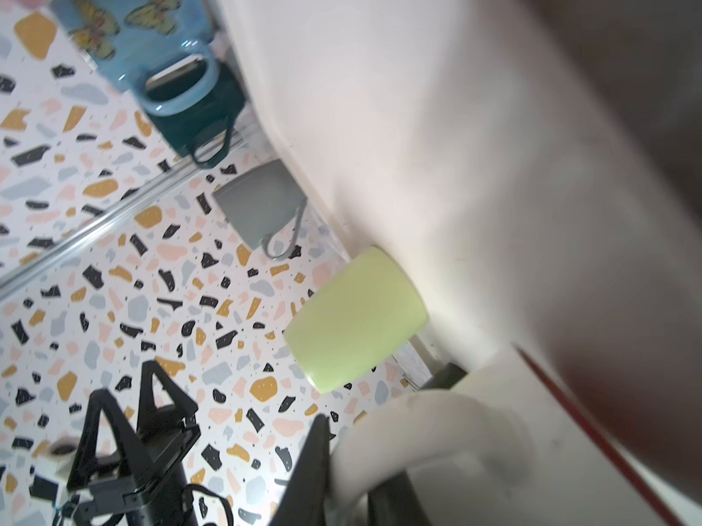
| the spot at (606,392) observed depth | 4.1 inches |
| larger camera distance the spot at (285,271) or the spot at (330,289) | The spot at (285,271) |
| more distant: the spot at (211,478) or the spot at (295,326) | The spot at (211,478) |
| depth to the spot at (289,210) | 14.3 inches |
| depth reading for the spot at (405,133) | 4.4 inches |
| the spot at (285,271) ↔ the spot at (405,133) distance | 27.0 inches |
